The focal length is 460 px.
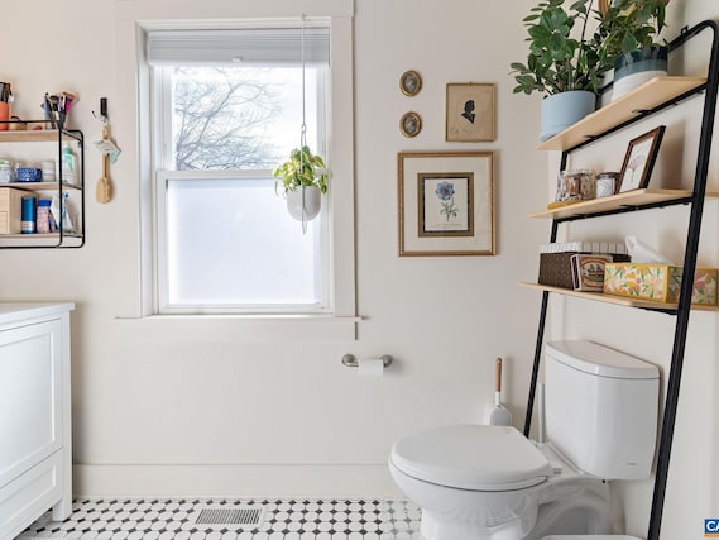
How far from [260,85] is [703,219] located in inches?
68.2

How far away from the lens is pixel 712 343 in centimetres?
115

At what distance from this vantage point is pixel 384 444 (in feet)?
6.52

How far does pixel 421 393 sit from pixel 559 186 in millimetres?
997

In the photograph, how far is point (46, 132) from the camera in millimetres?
1856

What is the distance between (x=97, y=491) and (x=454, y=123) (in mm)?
2201

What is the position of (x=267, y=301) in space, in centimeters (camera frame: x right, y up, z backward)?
(-42, -14, -209)

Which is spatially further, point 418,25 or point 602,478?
point 418,25

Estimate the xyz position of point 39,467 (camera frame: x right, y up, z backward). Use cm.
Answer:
(-120, -74, -169)

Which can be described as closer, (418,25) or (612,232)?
(612,232)

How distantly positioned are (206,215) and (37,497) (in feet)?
4.16

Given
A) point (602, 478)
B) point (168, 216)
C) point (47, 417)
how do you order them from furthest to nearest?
point (168, 216) > point (47, 417) > point (602, 478)

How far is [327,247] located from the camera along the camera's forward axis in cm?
208

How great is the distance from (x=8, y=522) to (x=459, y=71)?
93.7 inches

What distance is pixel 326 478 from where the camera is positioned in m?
1.98

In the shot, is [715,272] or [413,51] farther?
[413,51]

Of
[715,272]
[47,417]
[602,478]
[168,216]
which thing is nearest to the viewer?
[715,272]

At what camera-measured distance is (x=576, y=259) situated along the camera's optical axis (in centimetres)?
140

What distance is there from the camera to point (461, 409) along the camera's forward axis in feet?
6.54

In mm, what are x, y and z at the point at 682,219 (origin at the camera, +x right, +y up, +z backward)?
(852, 133, -1248)

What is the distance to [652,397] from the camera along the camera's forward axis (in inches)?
51.9

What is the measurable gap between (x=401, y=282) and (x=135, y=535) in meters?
1.42

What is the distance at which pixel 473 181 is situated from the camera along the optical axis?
197 centimetres
